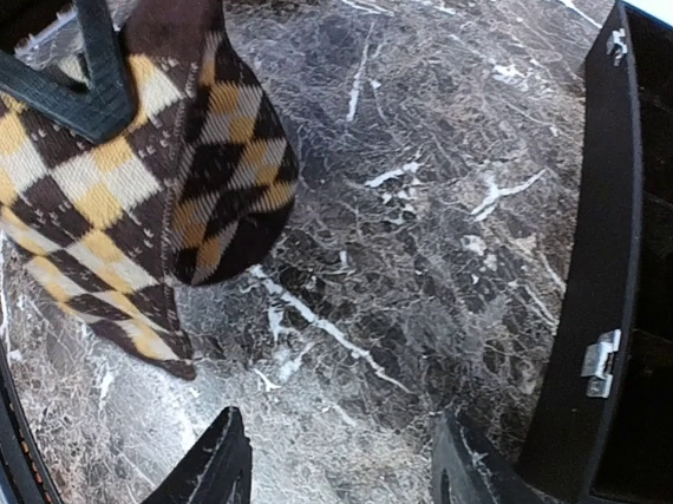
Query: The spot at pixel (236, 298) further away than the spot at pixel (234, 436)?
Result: Yep
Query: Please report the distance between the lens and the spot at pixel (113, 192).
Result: ~10.2 centimetres
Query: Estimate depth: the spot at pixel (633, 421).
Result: ~18.9 centimetres
